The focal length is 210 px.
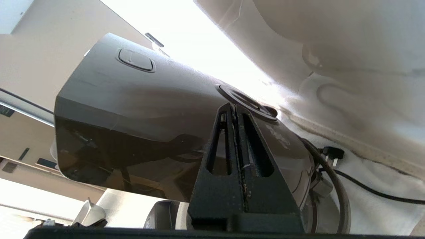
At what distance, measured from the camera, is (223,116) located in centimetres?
12.6

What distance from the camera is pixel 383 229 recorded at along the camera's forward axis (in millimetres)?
335

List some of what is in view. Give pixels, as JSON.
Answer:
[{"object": "vent cap", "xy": [247, 101]}]

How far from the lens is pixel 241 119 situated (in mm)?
116

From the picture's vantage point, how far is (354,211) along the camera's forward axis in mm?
366

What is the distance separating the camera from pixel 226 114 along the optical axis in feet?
0.407
